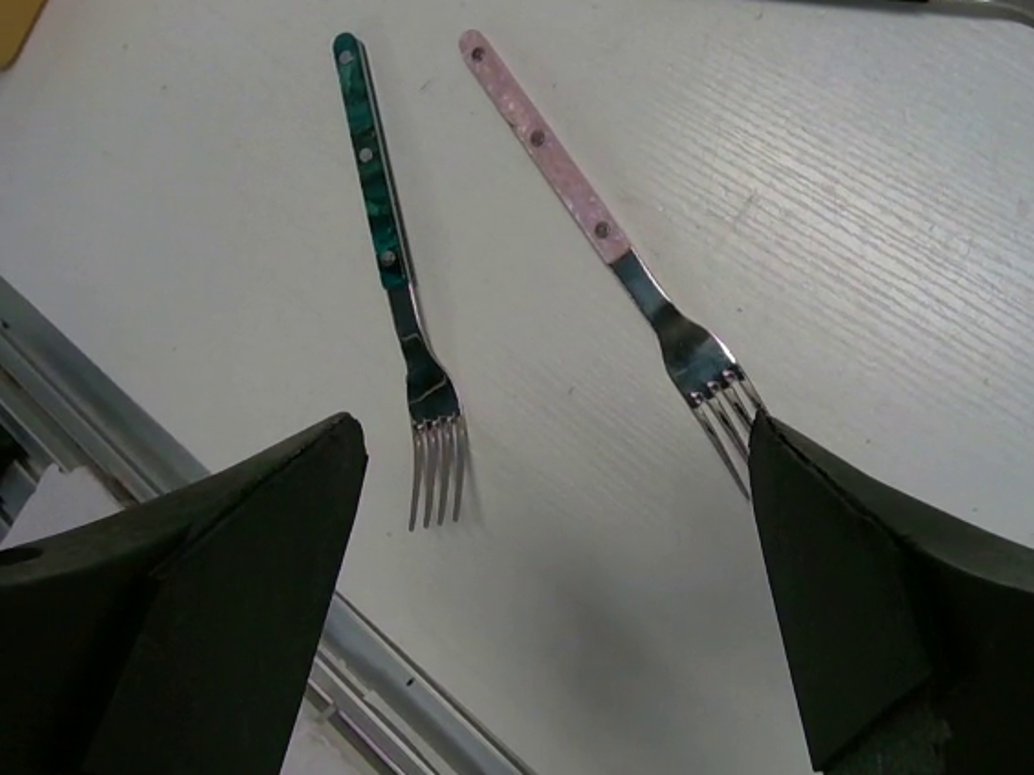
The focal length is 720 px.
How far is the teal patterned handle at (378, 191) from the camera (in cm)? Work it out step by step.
True size ~ 11.6 cm
Opposite edges: (345, 33), (399, 287)
Size in the image = sqrt((399 - 345)**2 + (287 - 33)**2) = 260 px
Distance from the camera = focal length * true size / size in the image = 720 * 11.6 / 260 = 32.1 cm
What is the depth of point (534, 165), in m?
0.292
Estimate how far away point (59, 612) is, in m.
0.063
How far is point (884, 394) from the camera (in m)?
0.253
